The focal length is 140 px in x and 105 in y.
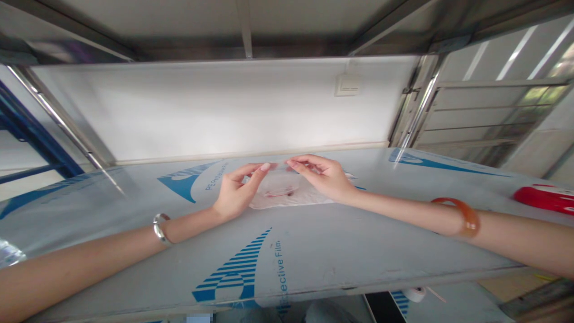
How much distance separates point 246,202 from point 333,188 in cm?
13.0

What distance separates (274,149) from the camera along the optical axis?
621mm

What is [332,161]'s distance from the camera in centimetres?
22.8

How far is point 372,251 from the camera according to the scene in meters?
0.18

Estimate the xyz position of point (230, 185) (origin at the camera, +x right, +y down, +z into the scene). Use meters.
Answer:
(-0.082, 0.047, 0.201)

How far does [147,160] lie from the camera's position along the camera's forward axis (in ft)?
1.69

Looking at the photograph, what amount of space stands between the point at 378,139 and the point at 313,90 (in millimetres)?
419

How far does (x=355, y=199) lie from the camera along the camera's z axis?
21.4cm

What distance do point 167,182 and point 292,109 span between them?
53.9 cm

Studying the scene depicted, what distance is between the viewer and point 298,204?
10.28 inches

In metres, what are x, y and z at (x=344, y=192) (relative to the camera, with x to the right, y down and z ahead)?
(0.082, 0.060, 0.216)

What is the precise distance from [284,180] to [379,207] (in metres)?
0.19

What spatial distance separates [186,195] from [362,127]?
0.73m

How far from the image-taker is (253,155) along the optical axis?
2.010 feet

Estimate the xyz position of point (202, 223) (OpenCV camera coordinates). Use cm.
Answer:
(-11.5, 11.2, 18.4)

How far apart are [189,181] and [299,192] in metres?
0.29

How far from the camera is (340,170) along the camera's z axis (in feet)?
0.74

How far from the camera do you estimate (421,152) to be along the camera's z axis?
58.2cm
